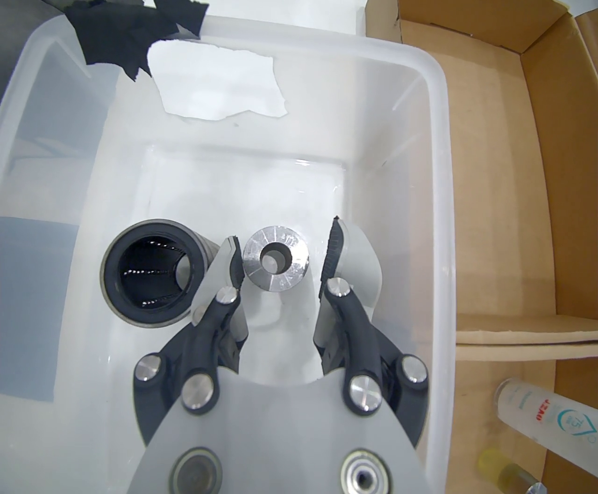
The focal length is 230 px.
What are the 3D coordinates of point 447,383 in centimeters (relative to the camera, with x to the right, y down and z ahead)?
(5.9, 5.5, 7.9)

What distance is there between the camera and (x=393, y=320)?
11.4 centimetres

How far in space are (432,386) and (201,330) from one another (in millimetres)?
87

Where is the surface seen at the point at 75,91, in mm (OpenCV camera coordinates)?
(-120, -81, 114)

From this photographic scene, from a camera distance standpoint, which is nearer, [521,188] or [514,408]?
[514,408]

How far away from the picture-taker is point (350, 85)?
0.118m

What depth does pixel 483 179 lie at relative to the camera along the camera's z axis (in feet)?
0.670

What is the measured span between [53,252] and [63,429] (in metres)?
0.135

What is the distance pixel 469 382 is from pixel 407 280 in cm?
15.6

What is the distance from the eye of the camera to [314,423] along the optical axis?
51mm

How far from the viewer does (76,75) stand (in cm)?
11.0

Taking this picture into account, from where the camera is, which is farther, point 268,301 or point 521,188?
point 521,188

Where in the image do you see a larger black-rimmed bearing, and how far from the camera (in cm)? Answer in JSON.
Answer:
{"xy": [148, 276], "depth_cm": 12.5}

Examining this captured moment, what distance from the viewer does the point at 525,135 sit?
217 millimetres

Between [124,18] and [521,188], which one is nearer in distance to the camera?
[124,18]

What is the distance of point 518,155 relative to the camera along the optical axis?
21.2 cm

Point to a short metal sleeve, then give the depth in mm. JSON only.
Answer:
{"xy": [292, 264], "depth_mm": 128}

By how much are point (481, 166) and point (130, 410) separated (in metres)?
0.366

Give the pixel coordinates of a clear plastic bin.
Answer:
(438, 188)

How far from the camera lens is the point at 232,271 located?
106 mm
